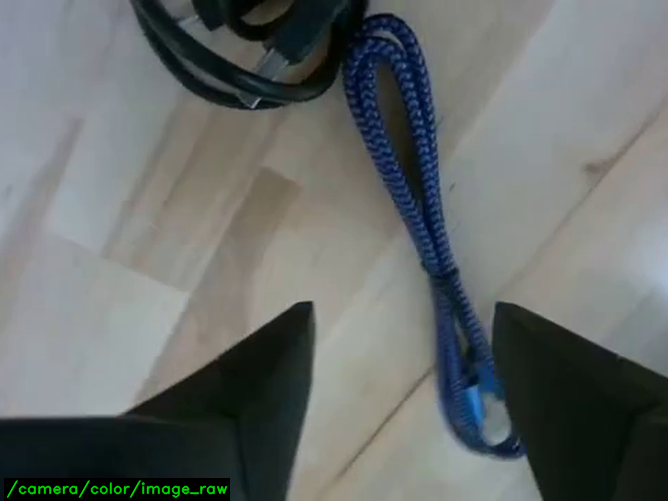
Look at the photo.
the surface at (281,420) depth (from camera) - 7.7 centimetres
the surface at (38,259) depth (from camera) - 13.6 centimetres
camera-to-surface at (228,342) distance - 15.1 centimetres
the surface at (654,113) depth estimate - 12.3 centimetres
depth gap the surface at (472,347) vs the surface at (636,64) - 3.1 centimetres
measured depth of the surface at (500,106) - 12.1 centimetres
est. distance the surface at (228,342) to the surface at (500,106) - 11.0 centimetres
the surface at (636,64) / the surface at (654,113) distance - 1.6 centimetres
